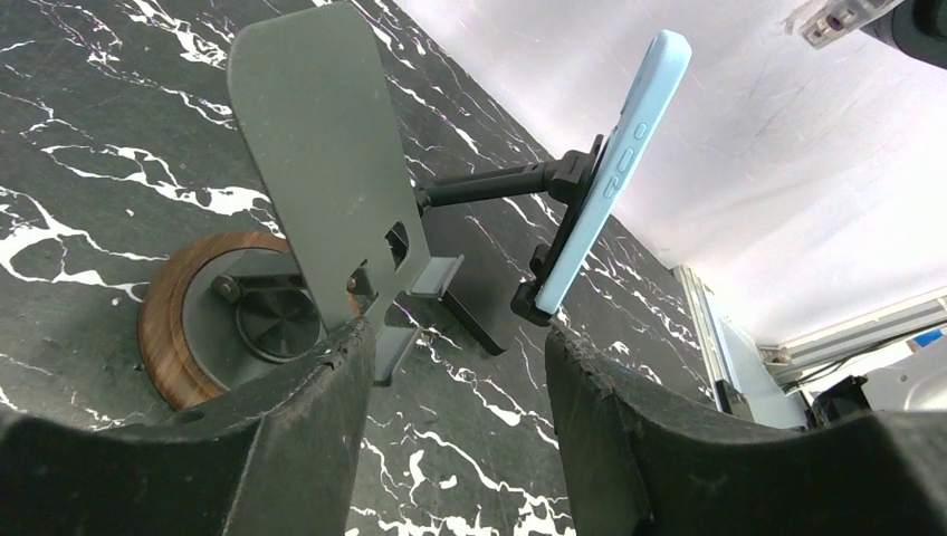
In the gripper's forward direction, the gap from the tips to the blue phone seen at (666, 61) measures 10.8 cm.
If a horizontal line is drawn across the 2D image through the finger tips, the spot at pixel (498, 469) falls below it.
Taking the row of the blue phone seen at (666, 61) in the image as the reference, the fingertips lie below it.
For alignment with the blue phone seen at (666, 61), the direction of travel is right.
